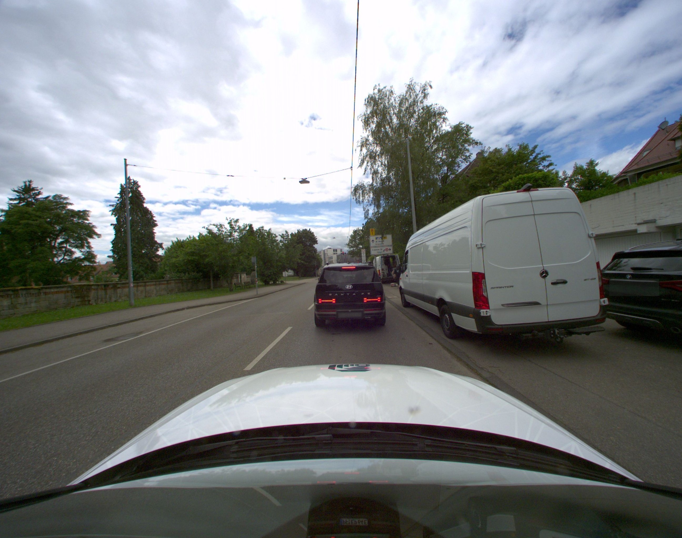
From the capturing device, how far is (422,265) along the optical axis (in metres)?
6.83

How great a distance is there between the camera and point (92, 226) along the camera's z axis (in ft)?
139

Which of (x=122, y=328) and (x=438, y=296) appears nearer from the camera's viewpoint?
(x=438, y=296)

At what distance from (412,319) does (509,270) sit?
3.81 m

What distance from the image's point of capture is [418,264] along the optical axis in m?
7.15

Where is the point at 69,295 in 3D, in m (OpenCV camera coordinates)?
(-15.17, 1.54, 14.02)

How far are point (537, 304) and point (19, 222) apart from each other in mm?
54168

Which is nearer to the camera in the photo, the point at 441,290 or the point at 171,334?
the point at 441,290

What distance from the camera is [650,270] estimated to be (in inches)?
156

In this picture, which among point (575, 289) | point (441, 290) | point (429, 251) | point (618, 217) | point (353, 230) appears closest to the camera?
point (575, 289)

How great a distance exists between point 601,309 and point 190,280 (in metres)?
29.8

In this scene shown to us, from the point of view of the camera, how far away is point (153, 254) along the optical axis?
46.1m

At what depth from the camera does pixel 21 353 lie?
629 centimetres

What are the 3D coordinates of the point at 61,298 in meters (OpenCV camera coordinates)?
(-15.15, 1.63, 13.62)

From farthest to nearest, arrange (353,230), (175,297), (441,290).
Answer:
(353,230)
(175,297)
(441,290)

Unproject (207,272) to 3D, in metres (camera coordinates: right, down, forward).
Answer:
(-15.80, 0.57, 29.23)

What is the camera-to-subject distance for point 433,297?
5.99 meters

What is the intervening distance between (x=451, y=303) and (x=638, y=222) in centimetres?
796

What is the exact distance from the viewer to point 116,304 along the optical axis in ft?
50.0

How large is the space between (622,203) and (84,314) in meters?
22.0

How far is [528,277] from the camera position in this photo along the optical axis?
3888mm

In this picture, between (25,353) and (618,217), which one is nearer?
(25,353)

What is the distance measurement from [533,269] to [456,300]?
52.0 inches
